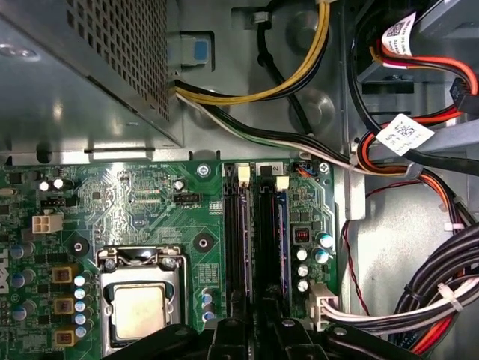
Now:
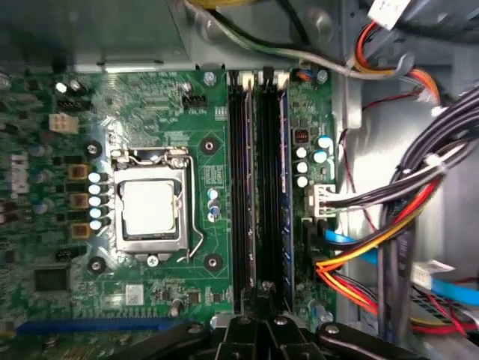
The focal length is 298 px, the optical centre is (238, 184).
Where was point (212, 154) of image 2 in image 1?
[207, 252]
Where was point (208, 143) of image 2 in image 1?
[202, 240]
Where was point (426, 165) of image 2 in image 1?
[439, 297]
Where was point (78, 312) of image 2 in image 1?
out of view
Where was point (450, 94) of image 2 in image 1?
[465, 206]
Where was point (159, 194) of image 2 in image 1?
[149, 298]
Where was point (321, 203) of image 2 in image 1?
[323, 316]
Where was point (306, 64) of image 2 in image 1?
[307, 154]
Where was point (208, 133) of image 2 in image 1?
[202, 228]
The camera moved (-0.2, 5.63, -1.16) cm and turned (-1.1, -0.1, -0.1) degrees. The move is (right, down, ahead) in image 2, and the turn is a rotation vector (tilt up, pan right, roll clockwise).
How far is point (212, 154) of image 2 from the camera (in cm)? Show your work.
Same point in image 1: (207, 252)
Lens distortion: small
With the camera's turn undone = (207, 252) rotated by (1.1, 0.1, 0.1) degrees = (208, 246)
Disparity in y = 246 - 154 = 92 px
Pixels from centre = 246 - 184 = 62 px
Depth = (focal length · move down - pixels from centre · move ahead) / disparity = (298 · 5.63 - 62 · (-1.16)) / 92 = (1677.74 - (-71.92)) / 92 = 1749.66 / 92 = 19.0 cm
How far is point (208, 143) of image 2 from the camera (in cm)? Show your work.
Same point in image 1: (202, 240)
Lens distortion: small
With the camera's turn undone = (202, 240) rotated by (1.1, 0.1, 0.1) degrees = (203, 234)
Disparity in y = 234 - 143 = 91 px
Pixels from centre = 234 - 184 = 50 px
Depth = (focal length · move down - pixels from centre · move ahead) / disparity = (298 · 5.63 - 50 · (-1.16)) / 91 = (1677.74 - (-58)) / 91 = 1735.74 / 91 = 19.1 cm
